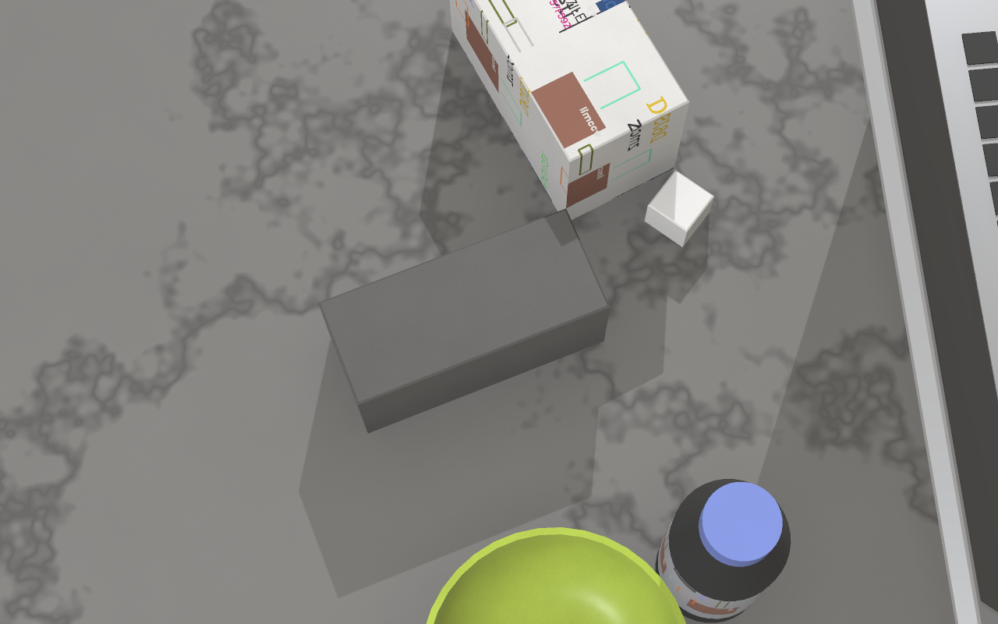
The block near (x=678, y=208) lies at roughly 77.0 cm from the camera.
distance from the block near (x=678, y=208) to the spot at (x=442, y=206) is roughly 11.1 cm
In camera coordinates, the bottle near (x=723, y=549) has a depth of 63.0 cm.
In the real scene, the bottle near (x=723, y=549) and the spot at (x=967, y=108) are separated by 28.1 cm, point to point.
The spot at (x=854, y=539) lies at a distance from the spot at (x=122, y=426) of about 33.0 cm.
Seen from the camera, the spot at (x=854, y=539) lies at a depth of 74.5 cm.
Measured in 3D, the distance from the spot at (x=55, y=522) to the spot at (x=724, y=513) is 30.5 cm.
